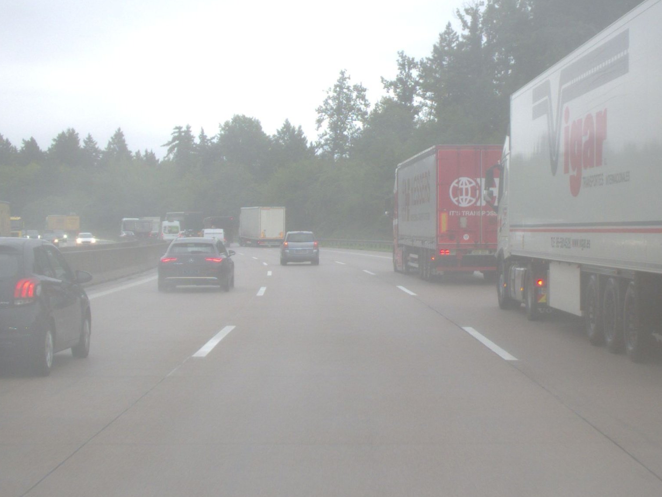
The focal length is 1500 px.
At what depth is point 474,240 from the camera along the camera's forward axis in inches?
1619

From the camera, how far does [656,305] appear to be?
1350cm

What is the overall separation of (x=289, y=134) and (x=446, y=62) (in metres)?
4.73

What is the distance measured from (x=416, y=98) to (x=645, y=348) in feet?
92.1

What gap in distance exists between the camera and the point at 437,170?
4137 centimetres

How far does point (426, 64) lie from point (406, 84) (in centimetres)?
77

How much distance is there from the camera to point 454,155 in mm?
41119

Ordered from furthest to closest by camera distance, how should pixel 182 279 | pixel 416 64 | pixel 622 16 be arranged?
pixel 416 64 → pixel 182 279 → pixel 622 16

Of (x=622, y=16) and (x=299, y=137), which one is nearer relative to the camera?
(x=622, y=16)

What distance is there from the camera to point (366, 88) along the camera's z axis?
4120 centimetres

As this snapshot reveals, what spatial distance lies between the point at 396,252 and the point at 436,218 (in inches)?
56.6

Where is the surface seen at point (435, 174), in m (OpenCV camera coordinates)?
(2.89, -2.02, 41.22)

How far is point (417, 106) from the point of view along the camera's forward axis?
41096 millimetres

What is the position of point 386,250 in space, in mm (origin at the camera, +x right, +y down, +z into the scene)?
(1540, 42, 41337)

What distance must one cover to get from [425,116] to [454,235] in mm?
3341

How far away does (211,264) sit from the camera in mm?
36360

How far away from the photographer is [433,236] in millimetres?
47085

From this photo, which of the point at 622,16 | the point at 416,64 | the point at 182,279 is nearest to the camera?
the point at 622,16

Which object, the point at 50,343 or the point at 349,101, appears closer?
the point at 50,343

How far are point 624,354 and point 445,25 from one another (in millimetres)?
28233

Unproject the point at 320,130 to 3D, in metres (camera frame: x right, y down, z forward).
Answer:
(-0.28, -3.23, 41.33)

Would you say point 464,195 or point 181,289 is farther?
point 464,195

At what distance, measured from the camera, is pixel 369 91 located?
41.2 metres
